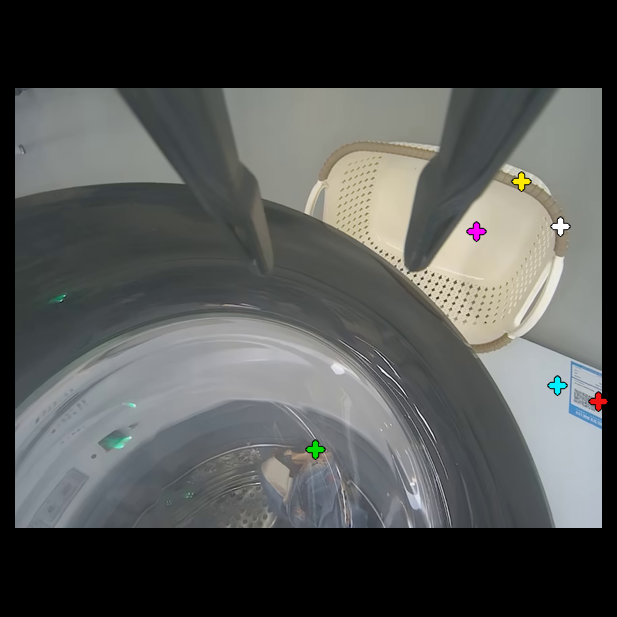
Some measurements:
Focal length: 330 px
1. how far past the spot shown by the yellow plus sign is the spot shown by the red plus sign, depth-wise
It's 8.3 cm deeper.
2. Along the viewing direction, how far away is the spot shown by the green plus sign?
Roughly 37.2 cm.
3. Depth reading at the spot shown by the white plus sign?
Estimated at 27.6 cm.
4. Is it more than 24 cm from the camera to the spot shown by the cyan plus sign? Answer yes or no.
Yes.
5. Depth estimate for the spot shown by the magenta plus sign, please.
Maybe 45.1 cm.
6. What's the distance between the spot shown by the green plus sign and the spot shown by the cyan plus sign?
Roughly 30.9 cm.
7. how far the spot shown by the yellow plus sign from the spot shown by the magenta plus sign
I'd say 17.6 cm.
